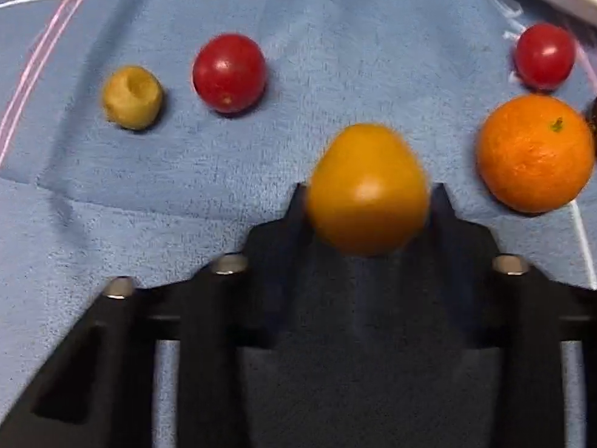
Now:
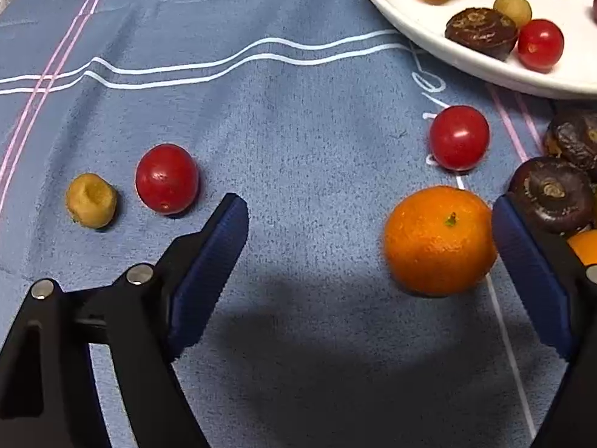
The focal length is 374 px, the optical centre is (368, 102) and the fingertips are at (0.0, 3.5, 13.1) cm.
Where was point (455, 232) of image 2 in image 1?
[561, 138]
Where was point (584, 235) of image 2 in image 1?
out of view
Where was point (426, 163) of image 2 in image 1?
[510, 79]
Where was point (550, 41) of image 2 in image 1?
out of view
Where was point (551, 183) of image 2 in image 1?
out of view
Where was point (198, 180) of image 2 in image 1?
[265, 75]
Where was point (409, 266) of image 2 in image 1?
[512, 172]
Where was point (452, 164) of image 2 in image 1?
[539, 80]
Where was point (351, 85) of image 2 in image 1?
out of view
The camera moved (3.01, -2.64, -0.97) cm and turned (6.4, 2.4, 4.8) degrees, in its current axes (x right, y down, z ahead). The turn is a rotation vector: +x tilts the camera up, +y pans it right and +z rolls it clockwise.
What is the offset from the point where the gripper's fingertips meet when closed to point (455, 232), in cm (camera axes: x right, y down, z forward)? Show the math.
In image 1: (561, 138)
Lens distortion: too large to triangulate
Estimated depth ~ 12.1 cm
Right of the camera ~ 3.0 cm
Down from the camera ~ 4.5 cm
Offset = (right, down, depth) - fingertips = (3.0, 4.5, 12.1) - (0.0, 3.5, 13.1) = (3.0, 1.0, -1.0) cm
Would the fingertips close on that exact spot? maybe
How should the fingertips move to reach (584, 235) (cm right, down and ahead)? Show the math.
In image 1: out of view, so can't triangulate
Estimated depth ~ 12.4 cm
Right of the camera ~ 8.6 cm
Down from the camera ~ 5.3 cm
Offset = (right, down, depth) - fingertips = (8.6, 5.3, 12.4) - (0.0, 3.5, 13.1) = (8.6, 1.8, -0.7) cm
Would the fingertips close on that exact spot? no
